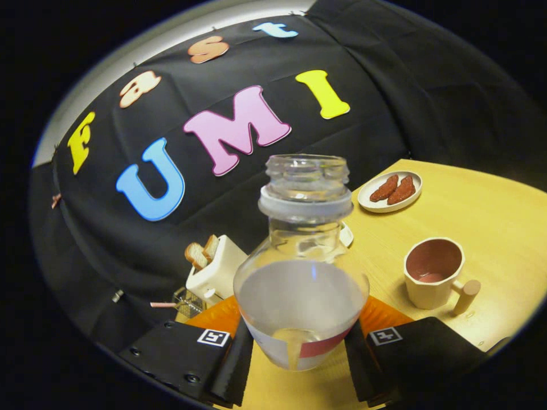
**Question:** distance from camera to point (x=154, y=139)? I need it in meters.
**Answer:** The depth is 0.605 m.

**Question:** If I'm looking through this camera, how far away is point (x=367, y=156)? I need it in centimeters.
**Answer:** I'd say 76.2 cm.

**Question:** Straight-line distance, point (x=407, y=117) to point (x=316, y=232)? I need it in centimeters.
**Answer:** Close to 106.3 cm.

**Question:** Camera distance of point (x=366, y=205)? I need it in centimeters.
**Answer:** 50.4 cm from the camera.

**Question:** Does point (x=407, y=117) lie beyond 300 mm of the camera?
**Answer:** Yes.

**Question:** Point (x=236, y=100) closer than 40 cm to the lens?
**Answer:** No.

